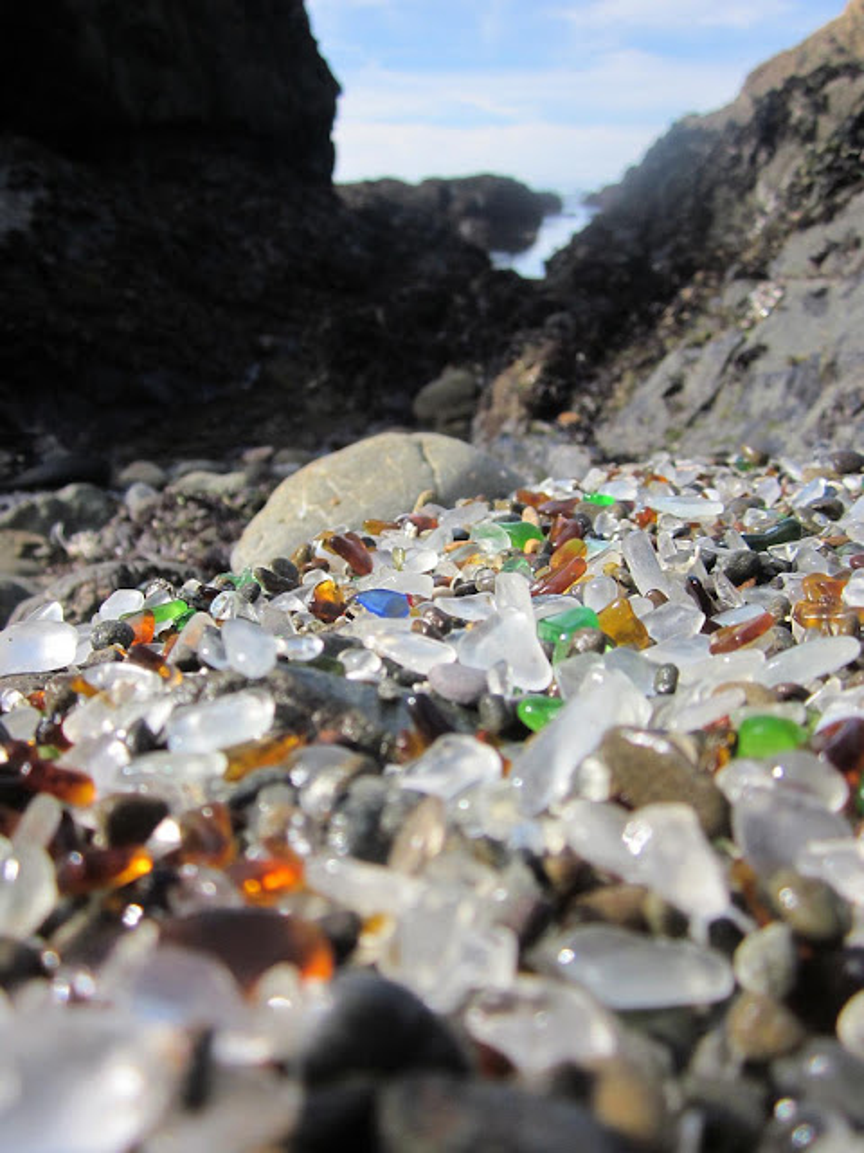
the amber glass fragment at pixel (254, 941) depth value (mm) = 103
the clear glass pebble at pixel (639, 968) size along longest axis (mm) = 18
the clear glass pebble at pixel (639, 968) camera range (mm) = 101
